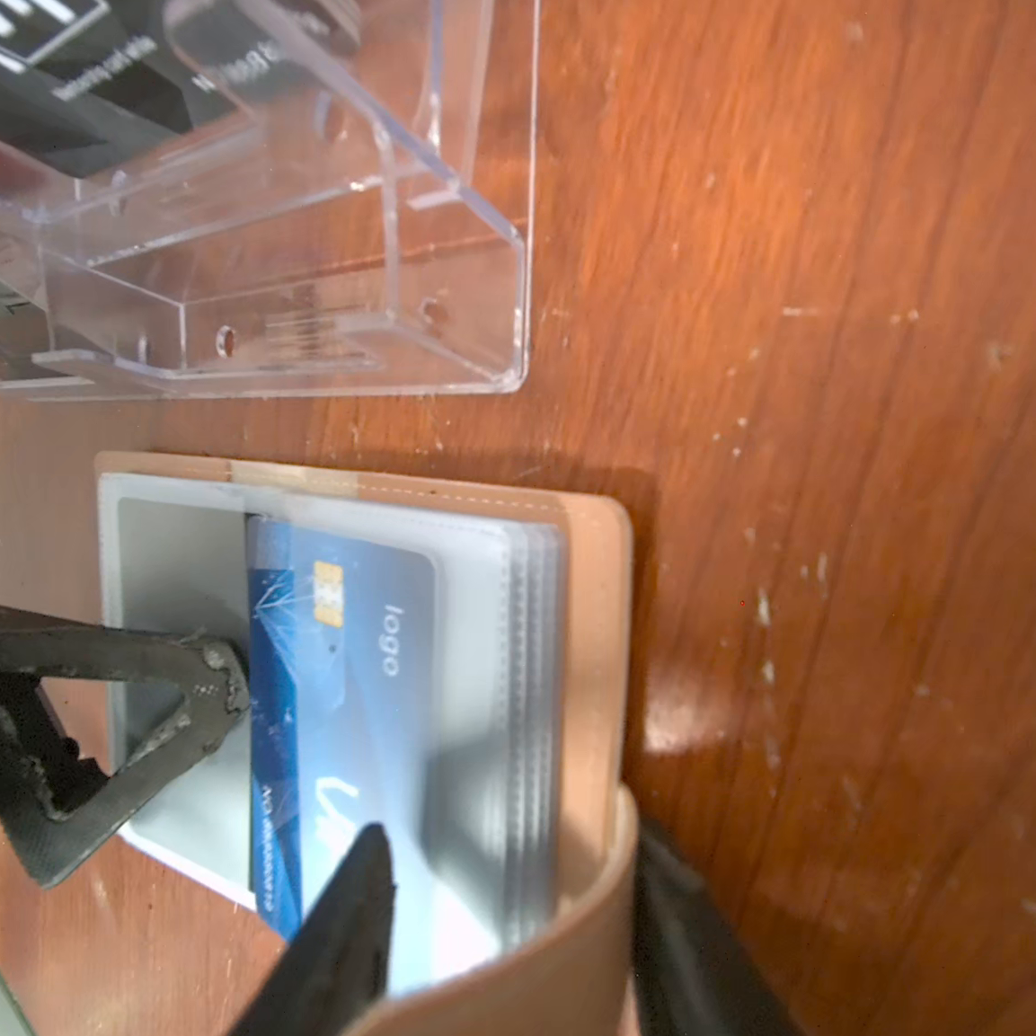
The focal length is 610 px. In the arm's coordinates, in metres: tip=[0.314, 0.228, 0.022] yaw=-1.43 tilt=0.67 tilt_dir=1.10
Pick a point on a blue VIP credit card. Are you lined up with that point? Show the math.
Blue VIP credit card: pixel (334, 697)
Where the gripper would land if it went straight down: (501, 857)
Offset right in the image ≈ -0.036 m
Offset up in the image ≈ 0.016 m
Image right, in the arm's axes = (cos(yaw), sin(yaw)) = (cos(-1.43), sin(-1.43)) = (0.140, -0.990)
Image up, in the arm's axes = (-sin(yaw), cos(yaw)) = (0.990, 0.140)
Move = offset right * image right + offset up * image up = -0.036 * (0.140, -0.990) + 0.016 * (0.990, 0.140) = (0.011, 0.038) m
New position = tip + move = (0.314, 0.228) + (0.011, 0.038) = (0.325, 0.266) m
Distance to move = sqrt(0.011^2 + 0.038^2) = 0.040 m
Lined up (within 0.02 m)? 0.040 >= 0.02, so no
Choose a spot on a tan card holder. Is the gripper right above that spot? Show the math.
Tan card holder: pixel (595, 562)
Where the gripper would land if it went straight down: (501, 857)
Offset right in the image ≈ 0.011 m
Offset up in the image ≈ 0.043 m
Image right, in the arm's axes = (cos(yaw), sin(yaw)) = (cos(-1.43), sin(-1.43)) = (0.140, -0.990)
Image up, in the arm's axes = (-sin(yaw), cos(yaw)) = (0.990, 0.140)
Move = offset right * image right + offset up * image up = 0.011 * (0.140, -0.990) + 0.043 * (0.990, 0.140) = (0.044, -0.005) m
New position = tip + move = (0.314, 0.228) + (0.044, -0.005) = (0.358, 0.223) m
Distance to move = sqrt(0.044^2 + (-0.005)^2) = 0.044 m
Lined up (within 0.02 m)? 0.044 >= 0.02, so no
